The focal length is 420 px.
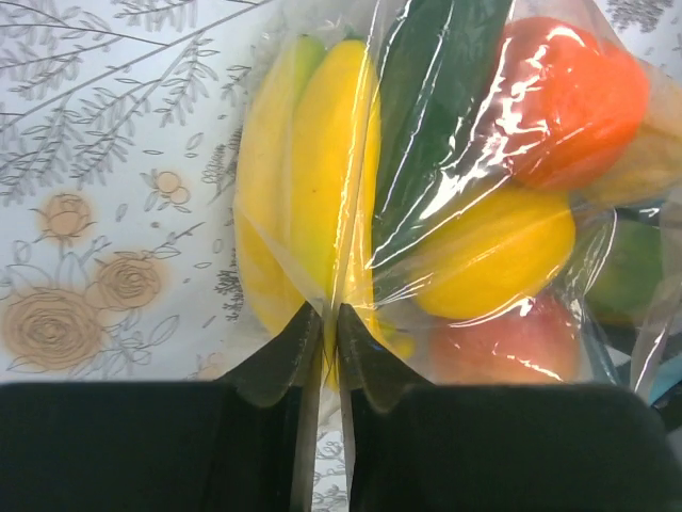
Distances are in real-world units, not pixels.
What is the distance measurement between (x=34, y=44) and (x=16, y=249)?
0.084 metres

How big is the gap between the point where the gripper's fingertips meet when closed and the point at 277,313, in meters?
0.024

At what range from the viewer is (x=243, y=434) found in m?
0.044

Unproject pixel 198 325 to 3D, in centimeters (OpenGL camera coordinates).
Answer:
(-7.0, -3.4, -21.7)

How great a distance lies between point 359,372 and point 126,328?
163mm

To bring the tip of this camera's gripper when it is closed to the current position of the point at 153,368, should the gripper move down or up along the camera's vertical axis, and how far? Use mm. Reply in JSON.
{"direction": "down", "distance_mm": 39}

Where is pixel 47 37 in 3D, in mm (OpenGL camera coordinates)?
(-108, 84, -156)

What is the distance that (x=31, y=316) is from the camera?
191mm

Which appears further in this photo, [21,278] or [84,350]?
[84,350]

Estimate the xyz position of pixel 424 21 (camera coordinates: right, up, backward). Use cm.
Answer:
(4.2, 10.8, -18.8)

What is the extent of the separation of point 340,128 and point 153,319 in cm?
13.4

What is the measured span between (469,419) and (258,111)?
164 mm

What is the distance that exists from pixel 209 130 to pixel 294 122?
1.99 inches

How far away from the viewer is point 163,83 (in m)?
0.173

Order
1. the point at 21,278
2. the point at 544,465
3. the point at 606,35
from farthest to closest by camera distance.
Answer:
the point at 606,35
the point at 21,278
the point at 544,465

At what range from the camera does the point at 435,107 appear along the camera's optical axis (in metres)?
0.185

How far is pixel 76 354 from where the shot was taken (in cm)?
20.3

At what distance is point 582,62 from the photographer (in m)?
0.175

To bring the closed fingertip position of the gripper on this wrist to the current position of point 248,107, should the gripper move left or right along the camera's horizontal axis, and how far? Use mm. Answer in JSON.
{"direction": "left", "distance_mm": 36}

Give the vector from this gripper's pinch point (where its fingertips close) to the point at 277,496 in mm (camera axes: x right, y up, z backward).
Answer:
(-8, -21, 80)

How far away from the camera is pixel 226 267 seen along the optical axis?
210mm

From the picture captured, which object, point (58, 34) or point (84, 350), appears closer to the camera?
point (58, 34)

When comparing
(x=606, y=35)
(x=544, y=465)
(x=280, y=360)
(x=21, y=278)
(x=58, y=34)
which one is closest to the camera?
(x=544, y=465)

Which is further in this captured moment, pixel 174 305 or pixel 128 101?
pixel 174 305

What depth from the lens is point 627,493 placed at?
28 millimetres

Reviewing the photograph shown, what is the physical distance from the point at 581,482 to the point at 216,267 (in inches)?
7.71

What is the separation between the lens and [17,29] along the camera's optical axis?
0.153m
